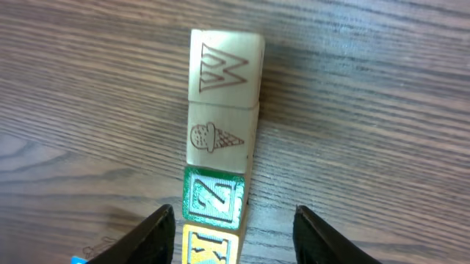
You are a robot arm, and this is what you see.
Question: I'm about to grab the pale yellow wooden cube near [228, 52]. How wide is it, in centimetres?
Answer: Around 3.1 cm.

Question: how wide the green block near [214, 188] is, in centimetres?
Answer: Around 2.9 cm.

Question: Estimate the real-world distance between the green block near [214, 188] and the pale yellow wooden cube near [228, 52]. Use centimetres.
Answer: Around 6.2 cm.

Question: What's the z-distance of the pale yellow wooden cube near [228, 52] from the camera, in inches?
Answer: Around 3.8 in.

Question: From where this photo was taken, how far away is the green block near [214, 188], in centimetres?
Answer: Around 11.3 cm.

